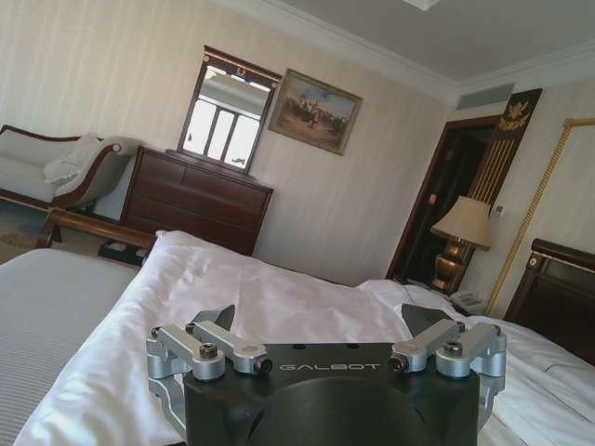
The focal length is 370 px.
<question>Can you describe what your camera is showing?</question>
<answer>A tilted view of a bedroom with rumpled white bedding in front, a dark wooden chest of drawers, a mirror and a framed painting by the wall, and a lamp beside a dark doorway.</answer>
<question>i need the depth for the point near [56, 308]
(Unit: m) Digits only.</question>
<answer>1.13</answer>
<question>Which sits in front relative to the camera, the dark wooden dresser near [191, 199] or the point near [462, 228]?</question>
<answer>point near [462, 228]</answer>
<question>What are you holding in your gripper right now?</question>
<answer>Nothing, it's empty.</answer>
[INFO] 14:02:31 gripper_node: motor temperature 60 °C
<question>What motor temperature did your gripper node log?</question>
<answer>60 °C</answer>
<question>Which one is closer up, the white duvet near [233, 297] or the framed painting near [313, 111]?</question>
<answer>white duvet</answer>
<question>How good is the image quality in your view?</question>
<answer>The room is softly and somewhat dimly lit, and the picture is reasonably clear but a little soft.</answer>
